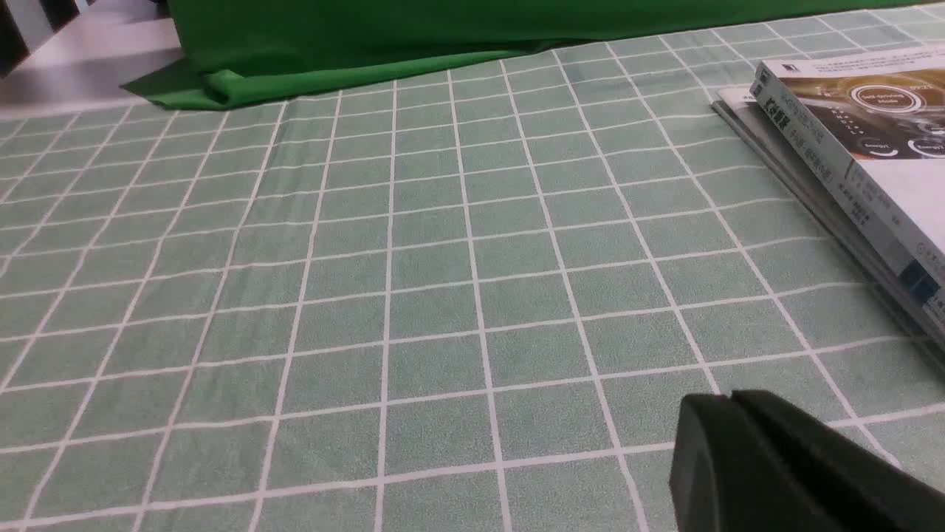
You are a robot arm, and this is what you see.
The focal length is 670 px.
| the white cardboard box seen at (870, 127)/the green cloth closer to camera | white cardboard box |
